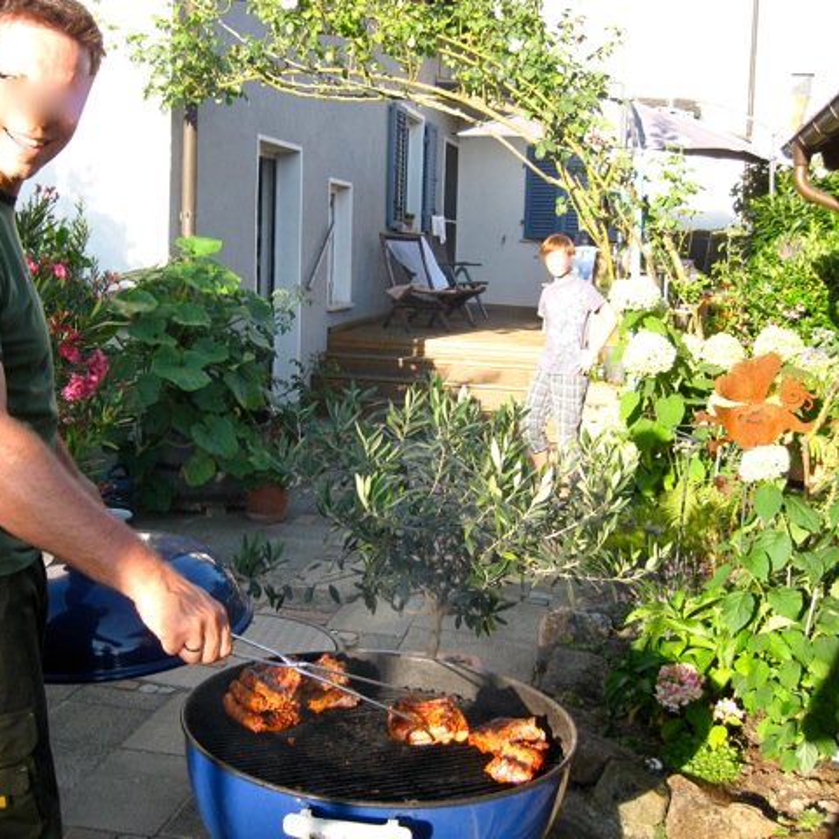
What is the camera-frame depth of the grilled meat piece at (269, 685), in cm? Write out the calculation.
Edges: (238, 678), (301, 685)
True size across the view ≈ 15.5 cm
Apparent size = sqrt((301 - 238)^2 + (685 - 678)^2) = 63 px
Focal length ≈ 1130 px
Depth = focal length * true size / apparent size = 1130 * 15.5 / 63 = 278.0 cm
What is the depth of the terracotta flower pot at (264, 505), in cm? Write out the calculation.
Edges: (244, 503), (288, 503)
True size across the view ≈ 28.4 cm
Apparent size = 288 - 244 = 44 px
Depth = focal length * true size / apparent size = 1130 * 28.4 / 44 = 729.4 cm
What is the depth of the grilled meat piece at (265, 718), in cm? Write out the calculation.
Edges: (222, 704), (300, 719)
True size across the view ≈ 18.8 cm
Apparent size = sqrt((300 - 222)^2 + (719 - 704)^2) = 79 px
Depth = focal length * true size / apparent size = 1130 * 18.8 / 79 = 268.9 cm
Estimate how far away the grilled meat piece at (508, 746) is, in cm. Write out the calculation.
Edges: (468, 742), (548, 742)
True size across the view ≈ 17.9 cm
Apparent size = 548 - 468 = 80 px
Depth = focal length * true size / apparent size = 1130 * 17.9 / 80 = 252.8 cm
